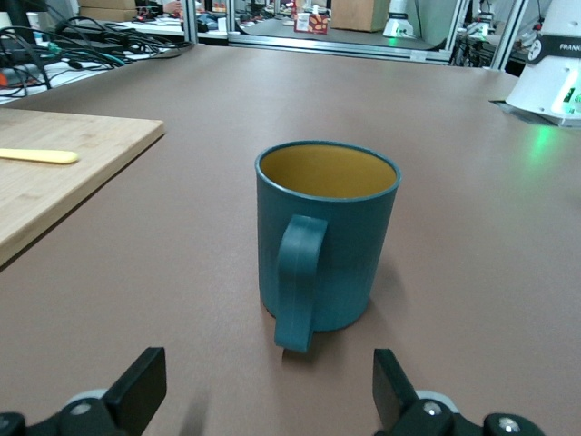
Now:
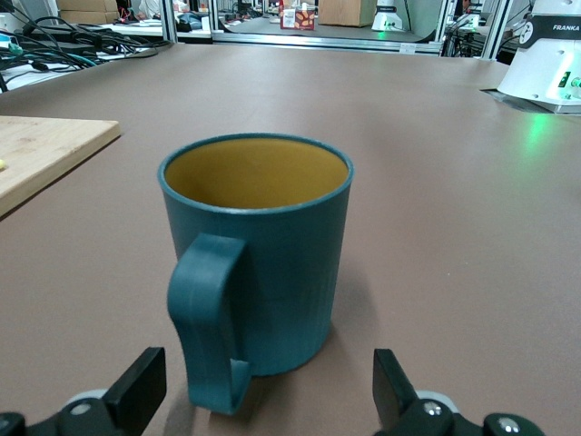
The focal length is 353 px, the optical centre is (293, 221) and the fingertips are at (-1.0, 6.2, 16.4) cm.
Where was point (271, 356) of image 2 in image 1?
[328, 315]
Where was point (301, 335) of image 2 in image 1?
[352, 300]
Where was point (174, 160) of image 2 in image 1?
[264, 158]
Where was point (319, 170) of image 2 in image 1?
[368, 172]
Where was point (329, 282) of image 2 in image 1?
[375, 260]
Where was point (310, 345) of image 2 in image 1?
[356, 309]
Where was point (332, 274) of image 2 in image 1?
[377, 255]
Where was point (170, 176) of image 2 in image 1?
[264, 170]
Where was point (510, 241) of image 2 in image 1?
[515, 238]
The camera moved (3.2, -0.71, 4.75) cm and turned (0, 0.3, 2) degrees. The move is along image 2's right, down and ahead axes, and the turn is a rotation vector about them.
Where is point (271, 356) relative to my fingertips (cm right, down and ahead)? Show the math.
Match in image 1: (328, 315)
Lens distortion: small
Corrected for the turn = (328, 315) rotated by (0, -0.3, -2) degrees = (329, 314)
Disparity in x = 329 - 271 = 58 px
Pixels from centre = 329 - 293 = 36 px
Depth = (focal length · move right - pixels from centre · move ahead) / disparity = (353 · 3.2 - 36 · 4.75) / 58 = (1129.6 - 171) / 58 = 958.6 / 58 = 16.5 cm
Right of the camera = (x - centre x) · depth / focal length = (271 - 293) · 16.5 / 353 = -1.0 cm
Down from the camera = (y - centre y) · depth / focal length = (356 - 221) · 16.5 / 353 = 6.3 cm
Offset = (right, down, depth) - fingertips = (-1.0, 6.3, 16.5) - (-1.0, 6.2, 16.4) = (0.0, 0.1, 0.1) cm
Between the fingers? yes
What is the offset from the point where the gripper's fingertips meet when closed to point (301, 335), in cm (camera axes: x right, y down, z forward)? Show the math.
Match in image 1: (352, 300)
Lens distortion: small
Corrected for the turn = (352, 300) rotated by (0, -0.3, -2) degrees = (353, 298)
Disparity in x = 353 - 301 = 52 px
Pixels from centre = 353 - 293 = 60 px
Depth = (focal length · move right - pixels from centre · move ahead) / disparity = (353 · 3.2 - 60 · 4.75) / 52 = (1129.6 - 285) / 52 = 844.6 / 52 = 16.2 cm
Right of the camera = (x - centre x) · depth / focal length = (301 - 293) · 16.2 / 353 = 0.4 cm
Down from the camera = (y - centre y) · depth / focal length = (335 - 221) · 16.2 / 353 = 5.2 cm
Offset = (right, down, depth) - fingertips = (0.4, 5.2, 16.2) - (-1.0, 6.2, 16.4) = (1.4, -1.0, -0.2) cm
Between the fingers? yes
